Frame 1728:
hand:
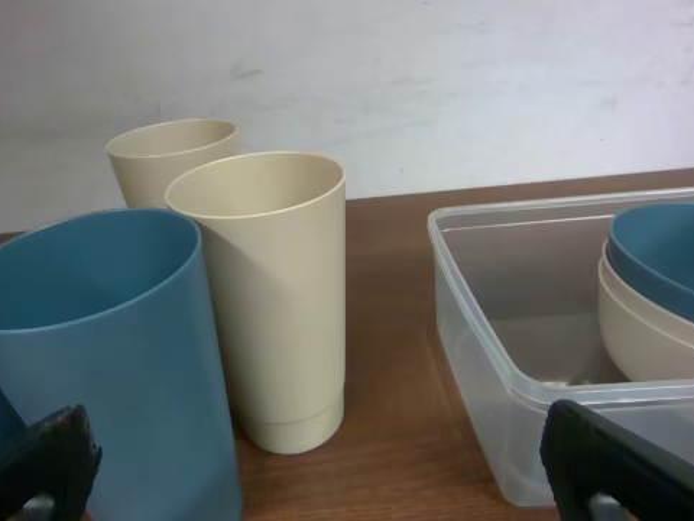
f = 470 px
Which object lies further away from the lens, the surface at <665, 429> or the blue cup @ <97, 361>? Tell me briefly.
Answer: Farther: the surface at <665, 429>
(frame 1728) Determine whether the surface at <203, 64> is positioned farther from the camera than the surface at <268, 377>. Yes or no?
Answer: Yes.
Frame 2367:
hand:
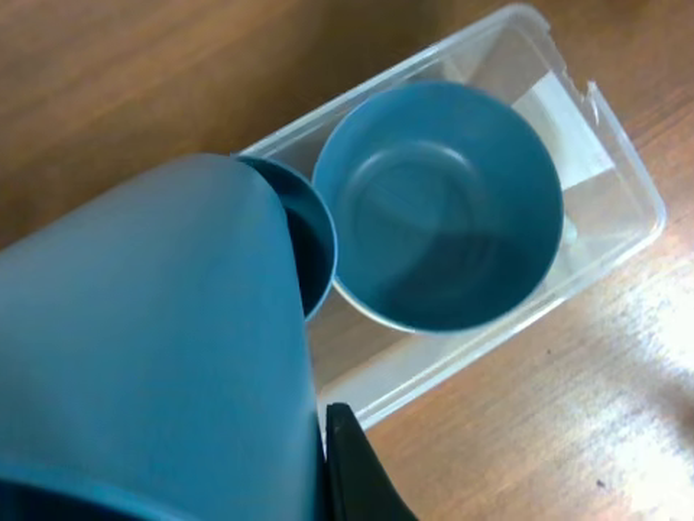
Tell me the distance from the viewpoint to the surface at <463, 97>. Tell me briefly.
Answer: Depth: 32.3 cm.
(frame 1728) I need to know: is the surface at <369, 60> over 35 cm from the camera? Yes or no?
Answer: Yes.
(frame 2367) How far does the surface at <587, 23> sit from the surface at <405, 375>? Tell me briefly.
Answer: Roughly 35.8 cm.
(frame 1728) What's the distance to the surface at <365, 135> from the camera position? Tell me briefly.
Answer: Looks like 59.9 cm.
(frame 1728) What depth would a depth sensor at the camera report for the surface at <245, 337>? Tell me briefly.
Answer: That's 23.7 cm.
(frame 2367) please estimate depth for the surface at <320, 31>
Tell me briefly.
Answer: Depth: 41.5 cm.
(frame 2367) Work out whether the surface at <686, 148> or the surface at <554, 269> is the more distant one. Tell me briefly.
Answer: The more distant is the surface at <686, 148>.
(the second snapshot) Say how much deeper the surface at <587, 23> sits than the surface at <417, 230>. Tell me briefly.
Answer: by 6.4 cm
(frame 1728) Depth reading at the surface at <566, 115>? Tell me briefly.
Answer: 61.9 cm from the camera.
